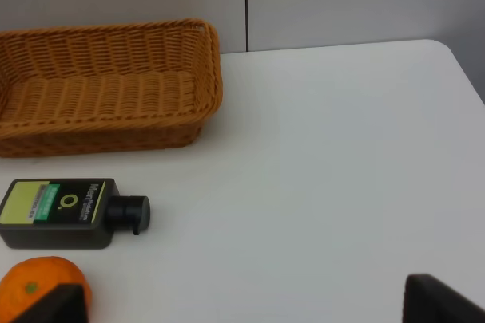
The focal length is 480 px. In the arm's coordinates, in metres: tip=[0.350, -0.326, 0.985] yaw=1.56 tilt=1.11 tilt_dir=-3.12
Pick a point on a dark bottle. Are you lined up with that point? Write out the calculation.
Dark bottle: at (57, 214)
Where the gripper would land if it went straight down: below the picture
Offset right in the picture ~ -0.168 m
Offset up in the picture ~ 0.204 m
Picture right, in the arm's axes = (cos(yaw), sin(yaw)) = (cos(1.56), sin(1.56)) = (0.011, 1.000)
Picture up, in the arm's axes = (-sin(yaw), cos(yaw)) = (-1.000, 0.011)
Move = offset right * picture right + offset up * picture up = -0.168 * (0.011, 1.000) + 0.204 * (-1.000, 0.011) = (-0.206, -0.166) m
Goal = tip + move = (0.350, -0.326) + (-0.206, -0.166) = (0.144, -0.492) m
Length of the move = sqrt((-0.206)**2 + (-0.166)**2) = 0.265 m
Lined up (within 0.02 m)? 0.265 >= 0.02, so no
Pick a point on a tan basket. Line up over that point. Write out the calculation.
Tan basket: at (94, 133)
Where the gripper would land if it went straight down: below the picture
Offset right in the picture ~ -0.155 m
Offset up in the picture ~ 0.310 m
Picture right, in the arm's axes = (cos(yaw), sin(yaw)) = (cos(1.56), sin(1.56)) = (0.011, 1.000)
Picture up, in the arm's axes = (-sin(yaw), cos(yaw)) = (-1.000, 0.011)
Move = offset right * picture right + offset up * picture up = -0.155 * (0.011, 1.000) + 0.310 * (-1.000, 0.011) = (-0.312, -0.152) m
Goal = tip + move = (0.350, -0.326) + (-0.312, -0.152) = (0.038, -0.478) m
Length of the move = sqrt((-0.312)**2 + (-0.152)**2) = 0.347 m
Lined up before the move (within 0.02 m)? 0.347 >= 0.02, so no
